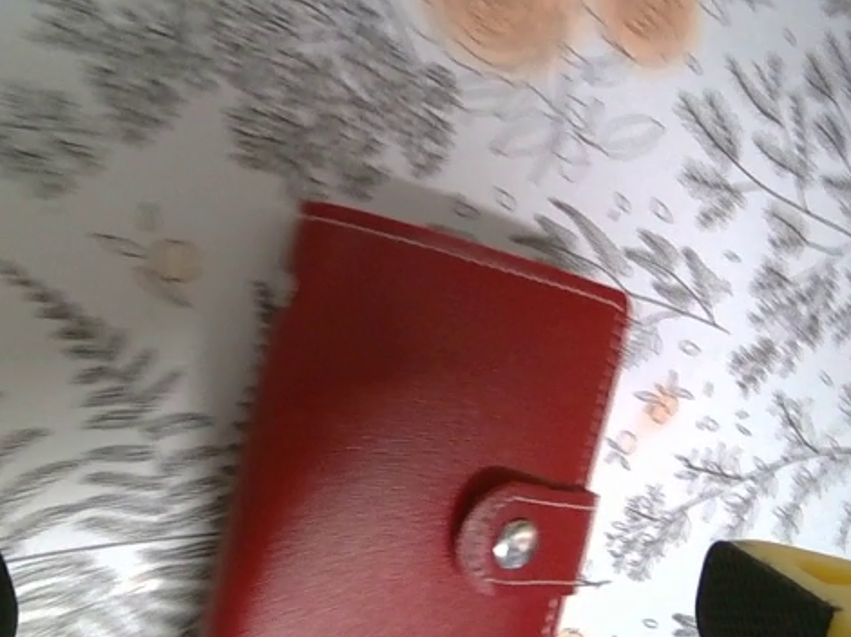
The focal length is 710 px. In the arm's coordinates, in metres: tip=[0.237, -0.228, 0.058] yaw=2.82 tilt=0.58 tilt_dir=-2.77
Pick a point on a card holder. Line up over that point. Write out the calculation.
Card holder: pixel (415, 503)
Where the gripper would land: (277, 510)
Gap right in the picture ≈ 0.026 m
Gap up in the picture ≈ -0.002 m
Picture right, in the arm's axes = (cos(yaw), sin(yaw)) = (cos(2.82), sin(2.82)) = (-0.949, 0.316)
Picture up, in the arm's axes = (-sin(yaw), cos(yaw)) = (-0.316, -0.949)
Move = gap right · picture right + gap up · picture up = 0.026 · (-0.949, 0.316) + (-0.002) · (-0.316, -0.949) = (-0.024, 0.010) m
New position = tip + move = (0.237, -0.228) + (-0.024, 0.010) = (0.213, -0.218) m
Length of the move = √((-0.024)² + 0.010²) = 0.026 m
Lined up before moving (within 0.02 m)? 0.026 ≥ 0.02, so no
